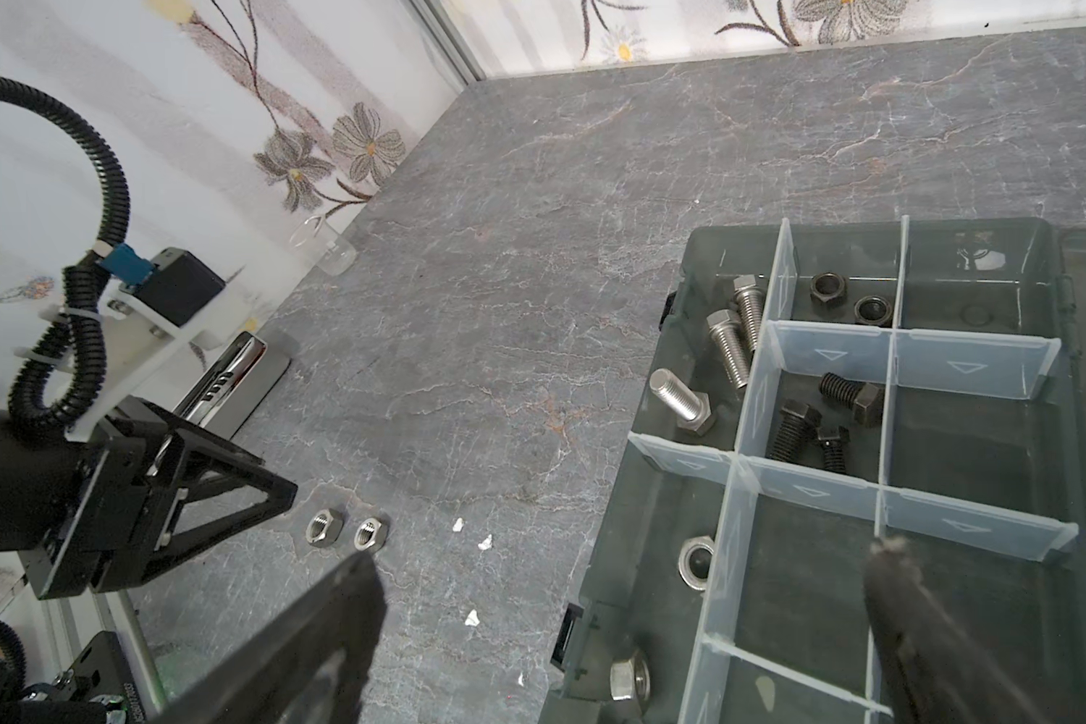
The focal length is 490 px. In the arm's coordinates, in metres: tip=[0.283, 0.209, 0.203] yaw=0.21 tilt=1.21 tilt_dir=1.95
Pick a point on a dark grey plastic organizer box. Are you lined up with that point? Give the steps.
Dark grey plastic organizer box: pixel (979, 423)
Going straight down, the gripper lands at: (782, 684)
Offset right in the image ≈ 0.118 m
Offset up in the image ≈ 0.099 m
Image right, in the arm's axes = (cos(yaw), sin(yaw)) = (cos(0.21), sin(0.21)) = (0.978, 0.208)
Image up, in the arm's axes = (-sin(yaw), cos(yaw)) = (-0.208, 0.978)
Move = offset right · image right + offset up · image up = 0.118 · (0.978, 0.208) + 0.099 · (-0.208, 0.978) = (0.095, 0.121) m
Goal = tip + move = (0.283, 0.209) + (0.095, 0.121) = (0.378, 0.330) m
Length of the move = √(0.095² + 0.121²) = 0.154 m
Lined up (within 0.02 m)? 0.154 ≥ 0.02, so no
